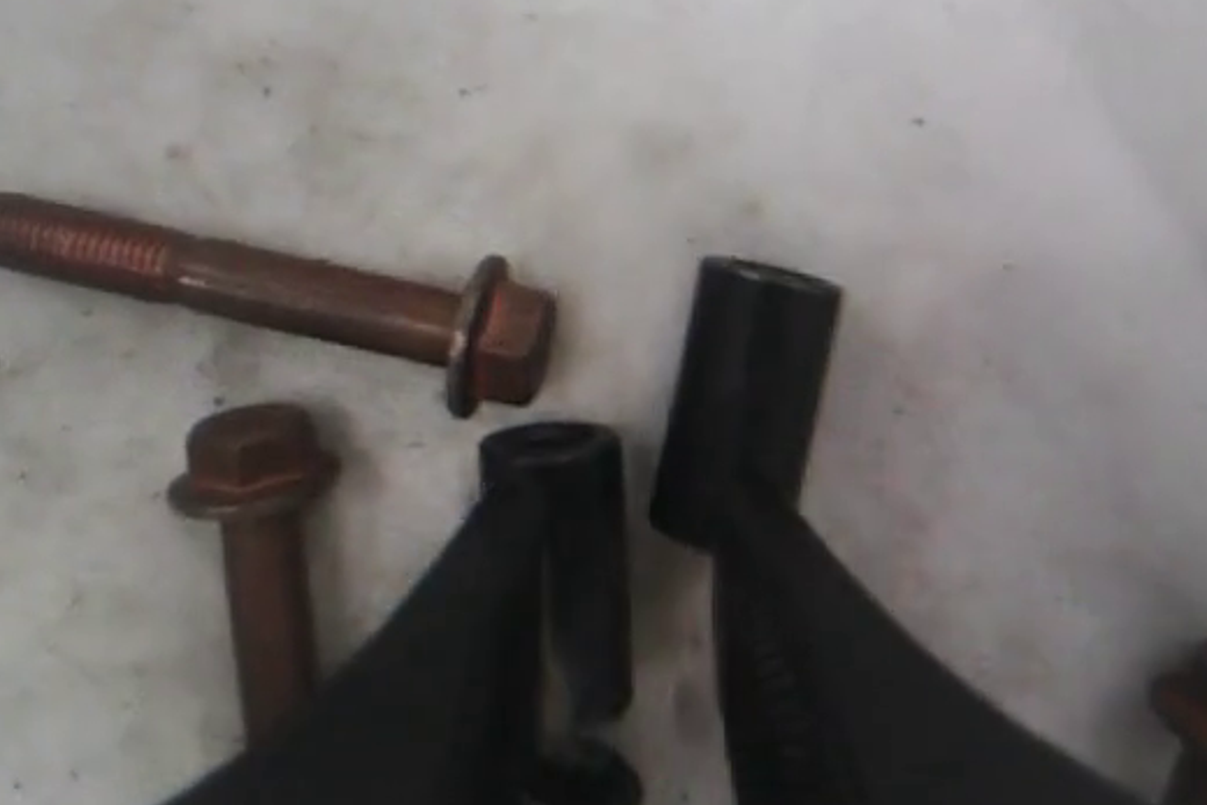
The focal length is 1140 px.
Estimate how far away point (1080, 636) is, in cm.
15.1
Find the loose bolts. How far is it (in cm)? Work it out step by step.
Position in the image: (263, 286)
Edge pixels: (55, 280), (552, 347)
Apparent span = √((552 − 55)² + (347 − 280)²) = 501 px
True span ≈ 6.4 cm
Distance = focal length × true span / apparent span = 1140 × 6.4 / 501 = 14.6 cm
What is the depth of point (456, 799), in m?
0.07
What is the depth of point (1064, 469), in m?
0.15
